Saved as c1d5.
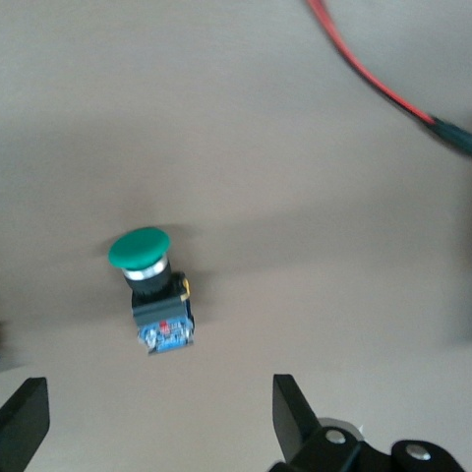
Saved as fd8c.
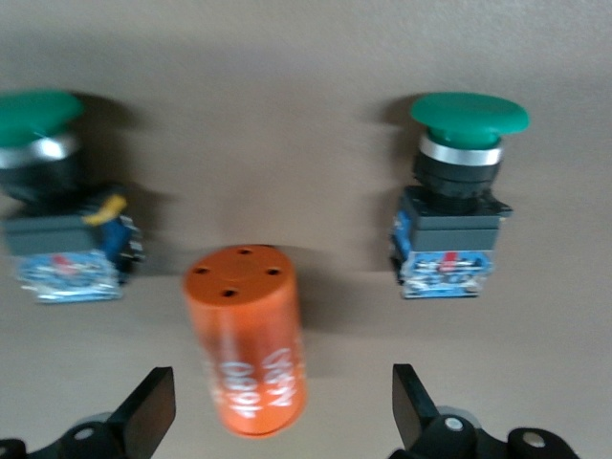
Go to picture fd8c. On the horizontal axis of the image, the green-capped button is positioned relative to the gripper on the right.
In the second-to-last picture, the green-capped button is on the left.
